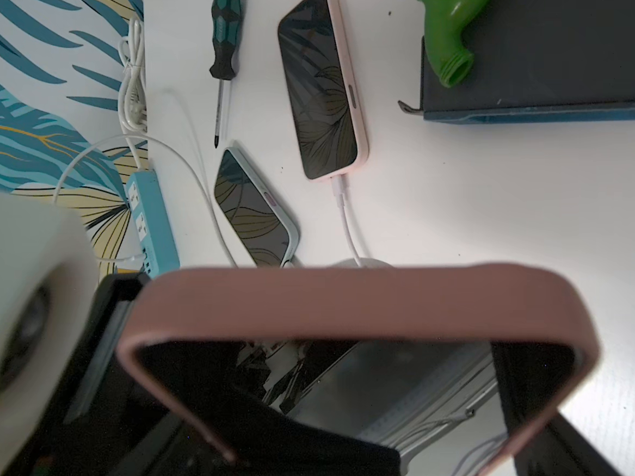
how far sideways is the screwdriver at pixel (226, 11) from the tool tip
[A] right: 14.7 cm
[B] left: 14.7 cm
[B]
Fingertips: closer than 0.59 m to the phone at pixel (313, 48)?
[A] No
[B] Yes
[B]
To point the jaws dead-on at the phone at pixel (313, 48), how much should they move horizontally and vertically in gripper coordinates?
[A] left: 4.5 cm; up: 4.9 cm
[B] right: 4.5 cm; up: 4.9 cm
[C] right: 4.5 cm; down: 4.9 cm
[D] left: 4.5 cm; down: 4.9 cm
[A]
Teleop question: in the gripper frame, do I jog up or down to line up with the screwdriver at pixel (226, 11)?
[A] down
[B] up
[B]
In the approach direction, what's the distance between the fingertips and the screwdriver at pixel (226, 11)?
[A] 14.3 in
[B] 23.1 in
[A]
